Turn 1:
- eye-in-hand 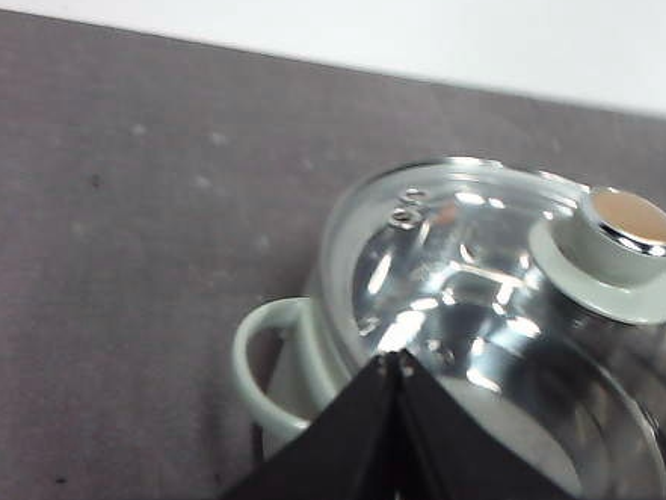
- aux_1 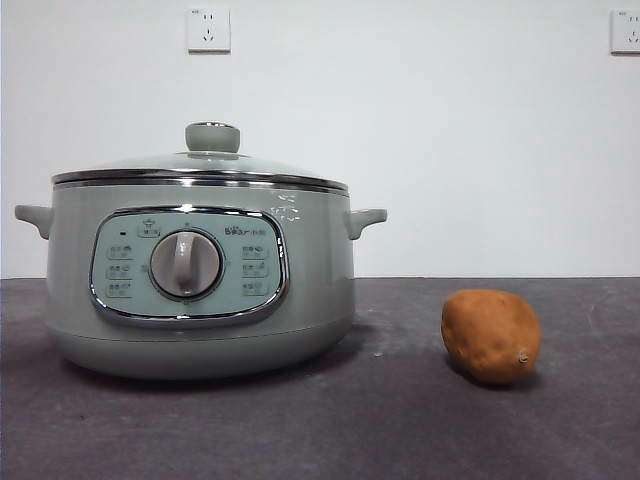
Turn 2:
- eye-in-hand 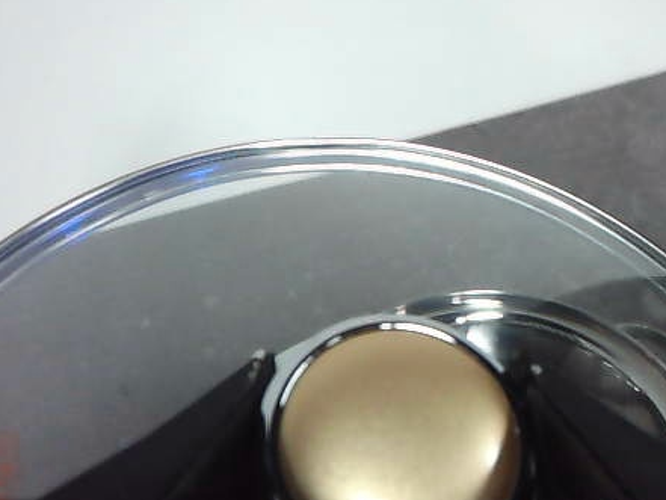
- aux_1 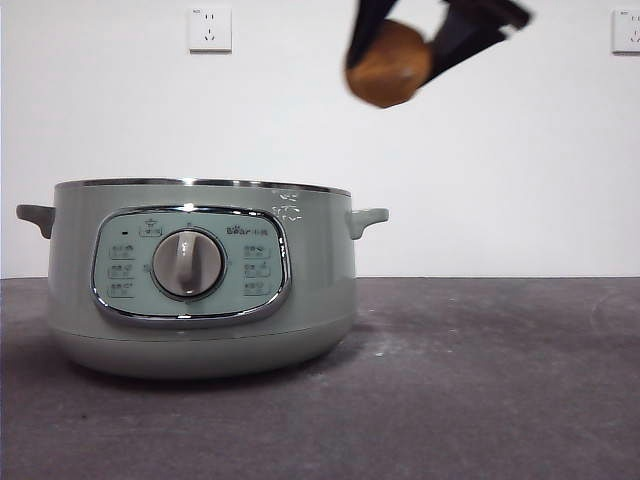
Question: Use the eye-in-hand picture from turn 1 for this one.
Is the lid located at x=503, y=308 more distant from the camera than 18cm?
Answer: Yes

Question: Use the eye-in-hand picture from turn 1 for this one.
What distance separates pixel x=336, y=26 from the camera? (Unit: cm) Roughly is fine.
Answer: Pixel x=336, y=26 has a depth from the camera of 75cm.

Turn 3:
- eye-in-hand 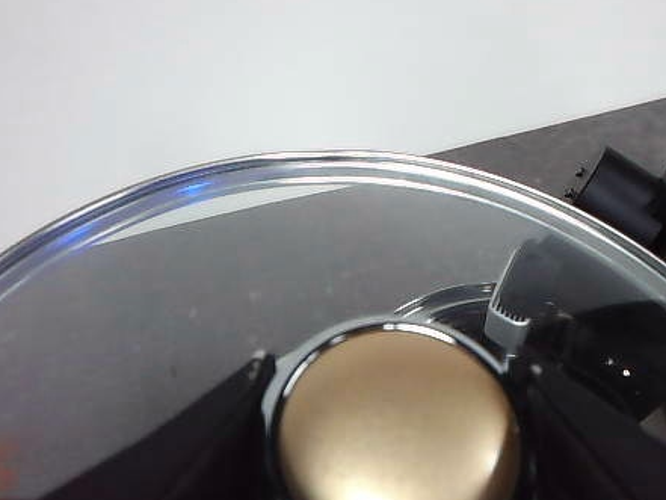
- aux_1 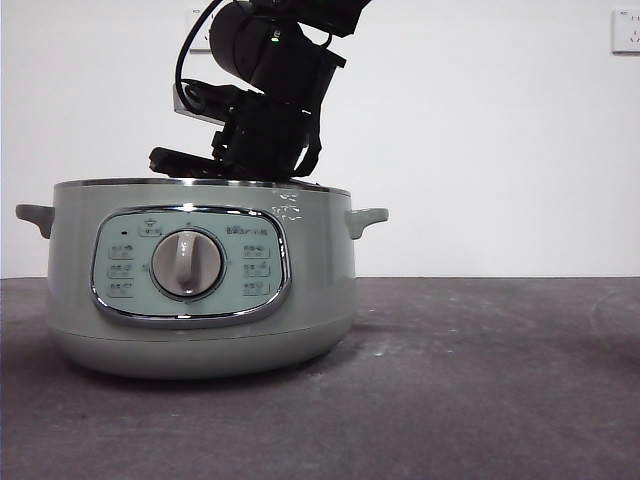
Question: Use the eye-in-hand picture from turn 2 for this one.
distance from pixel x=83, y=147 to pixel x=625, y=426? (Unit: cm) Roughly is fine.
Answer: The straight-line distance between pixel x=83, y=147 and pixel x=625, y=426 is 75cm.

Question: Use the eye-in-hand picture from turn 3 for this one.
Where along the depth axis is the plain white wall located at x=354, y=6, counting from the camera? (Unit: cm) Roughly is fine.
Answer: In camera coordinates, the plain white wall located at x=354, y=6 has a depth of 78cm.

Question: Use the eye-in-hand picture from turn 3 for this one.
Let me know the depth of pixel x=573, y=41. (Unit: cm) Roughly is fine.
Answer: Pixel x=573, y=41 sits 88cm from the camera.

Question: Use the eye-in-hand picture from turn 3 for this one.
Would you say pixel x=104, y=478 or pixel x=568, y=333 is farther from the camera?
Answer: Depth comparison of pixel x=104, y=478 and pixel x=568, y=333: the farther is pixel x=568, y=333.

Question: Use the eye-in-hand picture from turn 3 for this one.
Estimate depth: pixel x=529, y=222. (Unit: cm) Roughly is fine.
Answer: The depth of pixel x=529, y=222 is 21cm.

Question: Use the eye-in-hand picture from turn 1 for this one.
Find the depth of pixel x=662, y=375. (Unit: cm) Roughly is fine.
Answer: The camera is separated from pixel x=662, y=375 by 36cm.

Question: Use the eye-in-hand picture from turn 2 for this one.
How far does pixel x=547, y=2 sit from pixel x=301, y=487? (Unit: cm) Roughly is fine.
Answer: The estimated distance from pixel x=547, y=2 to pixel x=301, y=487 is 85cm.

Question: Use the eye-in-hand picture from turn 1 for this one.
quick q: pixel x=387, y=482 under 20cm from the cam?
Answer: Yes

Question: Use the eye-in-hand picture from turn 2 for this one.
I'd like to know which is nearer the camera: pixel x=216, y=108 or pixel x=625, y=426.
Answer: Of the two, pixel x=216, y=108 and pixel x=625, y=426, the one nearest the camera is pixel x=625, y=426.

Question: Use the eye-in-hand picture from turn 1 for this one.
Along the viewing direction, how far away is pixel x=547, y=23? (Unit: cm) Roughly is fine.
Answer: From where the picture was taken, pixel x=547, y=23 is about 79cm away.

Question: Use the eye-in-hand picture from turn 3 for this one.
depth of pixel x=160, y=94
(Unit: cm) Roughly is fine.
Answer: The range from the camera to pixel x=160, y=94 is 79cm.

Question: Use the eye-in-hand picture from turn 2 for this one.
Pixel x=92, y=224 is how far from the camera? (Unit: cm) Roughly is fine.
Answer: The distance from the camera to pixel x=92, y=224 comes out to 21cm.

